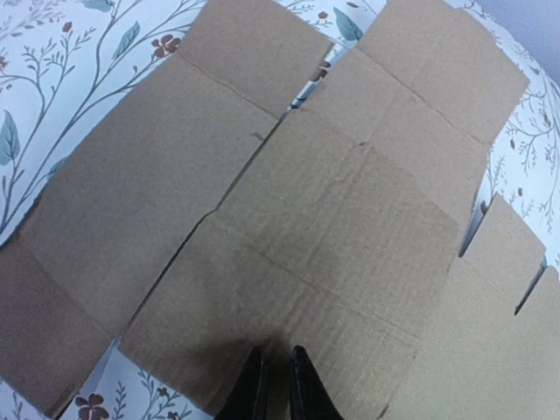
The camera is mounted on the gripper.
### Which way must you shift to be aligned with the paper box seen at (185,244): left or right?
left

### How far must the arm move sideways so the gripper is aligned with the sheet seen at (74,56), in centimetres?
10.5 cm left

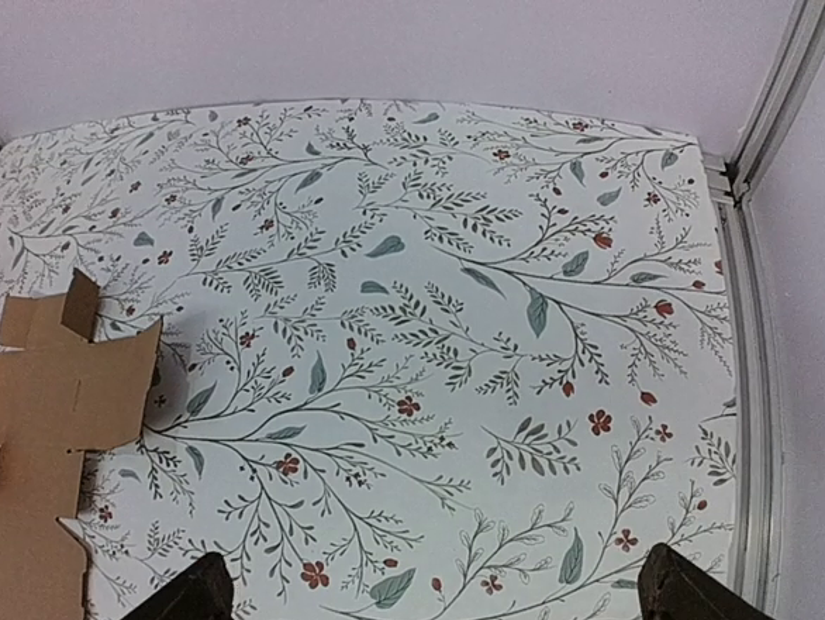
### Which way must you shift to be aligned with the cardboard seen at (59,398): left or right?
left

